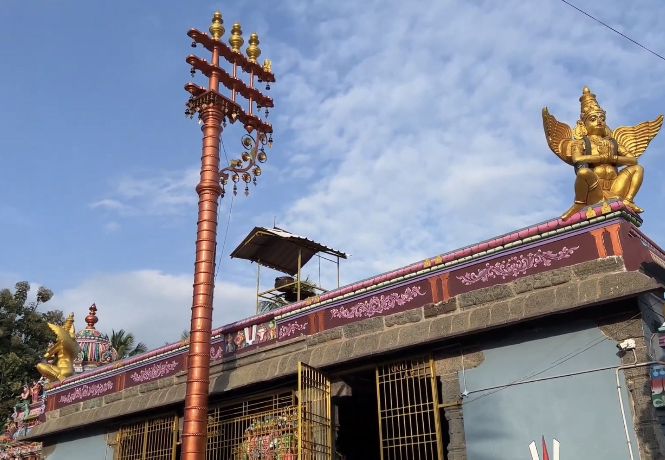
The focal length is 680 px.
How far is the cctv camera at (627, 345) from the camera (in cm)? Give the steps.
Edges: (616, 345), (635, 341)
True size ≈ 23.1 cm
Size in the image = √((635 − 616)² + (345 − 341)²) = 19 px
Depth = focal length × true size / size in the image = 680 × 23.1 / 19 = 826.7 cm
